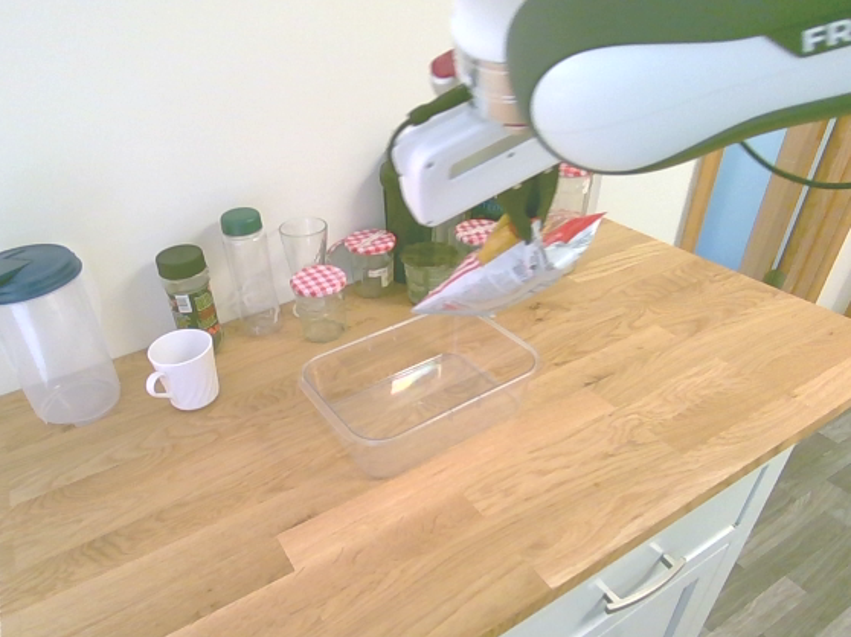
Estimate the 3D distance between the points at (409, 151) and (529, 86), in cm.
16.6
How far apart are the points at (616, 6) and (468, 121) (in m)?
0.192
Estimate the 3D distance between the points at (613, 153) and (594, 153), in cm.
0.8
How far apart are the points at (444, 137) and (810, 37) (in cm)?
23.4
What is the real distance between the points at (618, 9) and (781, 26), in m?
0.054
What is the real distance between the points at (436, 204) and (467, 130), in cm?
6.2
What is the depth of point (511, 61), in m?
0.278
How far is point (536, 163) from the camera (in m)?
0.461
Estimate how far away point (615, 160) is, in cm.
27.1
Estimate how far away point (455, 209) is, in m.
0.470
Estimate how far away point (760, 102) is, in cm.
23.1
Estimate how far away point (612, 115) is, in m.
0.249
